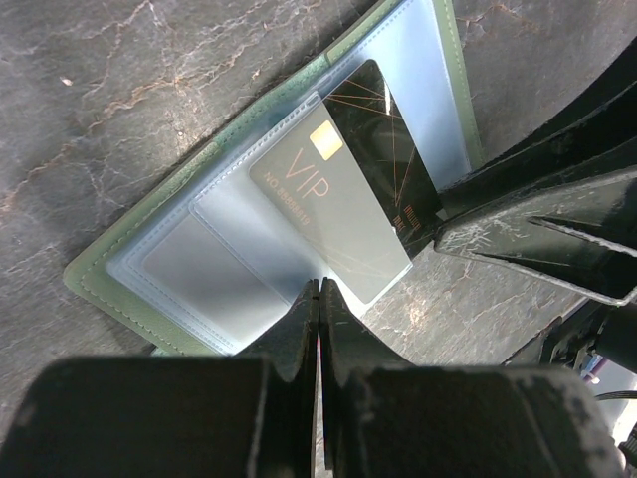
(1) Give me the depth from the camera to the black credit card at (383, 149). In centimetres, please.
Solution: 14.1 centimetres
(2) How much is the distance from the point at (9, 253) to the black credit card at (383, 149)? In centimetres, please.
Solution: 11.6 centimetres
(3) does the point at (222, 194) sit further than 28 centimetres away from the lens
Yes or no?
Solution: no
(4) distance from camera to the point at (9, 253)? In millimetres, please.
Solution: 100 millimetres
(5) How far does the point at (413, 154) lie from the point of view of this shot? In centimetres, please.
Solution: 14.9 centimetres
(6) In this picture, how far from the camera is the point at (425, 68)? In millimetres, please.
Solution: 152 millimetres
